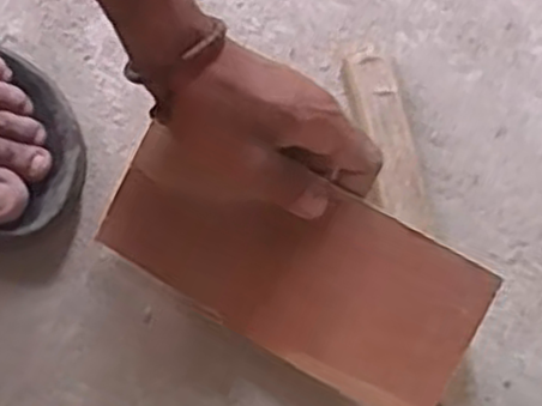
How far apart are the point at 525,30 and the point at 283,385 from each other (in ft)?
0.90

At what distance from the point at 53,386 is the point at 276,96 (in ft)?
0.66

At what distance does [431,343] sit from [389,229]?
6.0 centimetres

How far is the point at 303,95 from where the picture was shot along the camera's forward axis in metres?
0.43

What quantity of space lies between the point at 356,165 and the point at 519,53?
17.7cm

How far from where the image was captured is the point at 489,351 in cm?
51.3

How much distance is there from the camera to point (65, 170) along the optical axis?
19.57 inches

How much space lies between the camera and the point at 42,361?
48.8 cm

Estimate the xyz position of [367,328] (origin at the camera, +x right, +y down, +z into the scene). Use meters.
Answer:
(0.048, 0.063, 0.466)

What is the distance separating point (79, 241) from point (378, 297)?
17.2cm

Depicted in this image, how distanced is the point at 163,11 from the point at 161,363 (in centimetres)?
20.2

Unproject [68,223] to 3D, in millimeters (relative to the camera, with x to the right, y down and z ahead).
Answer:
(-118, 12, 510)

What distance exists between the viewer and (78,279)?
1.655ft

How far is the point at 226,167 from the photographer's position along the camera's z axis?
0.43 meters

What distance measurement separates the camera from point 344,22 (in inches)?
22.34

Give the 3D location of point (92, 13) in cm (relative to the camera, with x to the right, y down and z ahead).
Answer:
(-11.5, -12.2, 55.4)

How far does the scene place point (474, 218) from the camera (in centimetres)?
53.9

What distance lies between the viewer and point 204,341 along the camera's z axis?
1.637 feet
